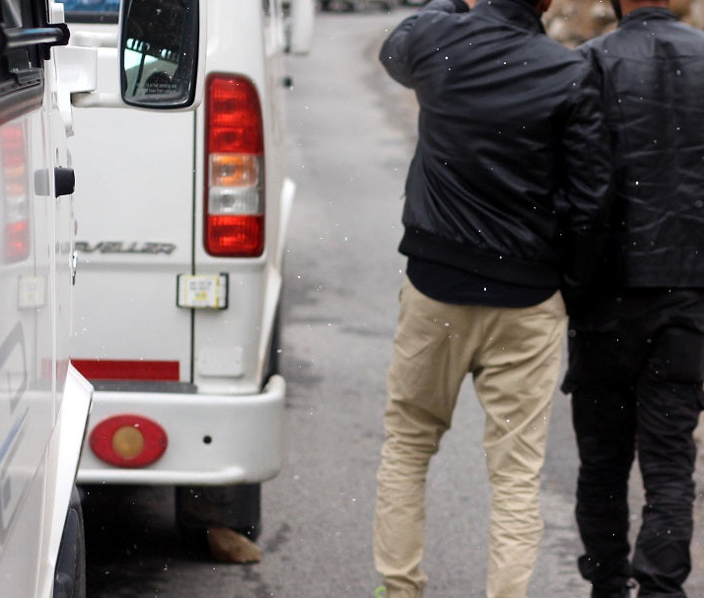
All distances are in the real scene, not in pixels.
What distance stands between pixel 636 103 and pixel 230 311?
1.34m

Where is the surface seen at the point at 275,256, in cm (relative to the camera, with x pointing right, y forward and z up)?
(-27, 538, 15)

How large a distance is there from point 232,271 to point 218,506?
889 mm

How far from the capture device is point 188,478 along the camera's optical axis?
4.48m

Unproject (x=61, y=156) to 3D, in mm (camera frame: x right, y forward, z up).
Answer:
(-620, 3197, 304)

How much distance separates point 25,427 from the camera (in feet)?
7.58

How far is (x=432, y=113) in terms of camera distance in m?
4.20

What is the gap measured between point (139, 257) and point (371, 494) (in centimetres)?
198

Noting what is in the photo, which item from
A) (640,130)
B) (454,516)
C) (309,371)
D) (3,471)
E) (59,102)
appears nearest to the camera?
(3,471)

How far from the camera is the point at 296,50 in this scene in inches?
298

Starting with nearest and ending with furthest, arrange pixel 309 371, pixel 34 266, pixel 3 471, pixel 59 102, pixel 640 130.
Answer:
pixel 3 471 < pixel 34 266 < pixel 59 102 < pixel 640 130 < pixel 309 371

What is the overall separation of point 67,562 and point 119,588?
6.00 ft

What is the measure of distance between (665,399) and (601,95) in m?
0.88

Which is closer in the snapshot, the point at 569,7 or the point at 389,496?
the point at 389,496

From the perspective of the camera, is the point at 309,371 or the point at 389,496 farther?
the point at 309,371

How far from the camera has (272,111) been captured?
17.1ft

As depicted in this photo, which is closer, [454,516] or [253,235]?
[253,235]

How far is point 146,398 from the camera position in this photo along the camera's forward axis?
4.44 meters

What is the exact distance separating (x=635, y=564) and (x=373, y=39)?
28.3 meters

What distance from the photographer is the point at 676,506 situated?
4.25 meters

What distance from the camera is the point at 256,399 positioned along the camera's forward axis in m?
4.51

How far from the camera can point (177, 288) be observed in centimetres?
445

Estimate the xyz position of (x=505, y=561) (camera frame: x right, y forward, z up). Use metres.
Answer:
(0.43, 4.20, -0.74)
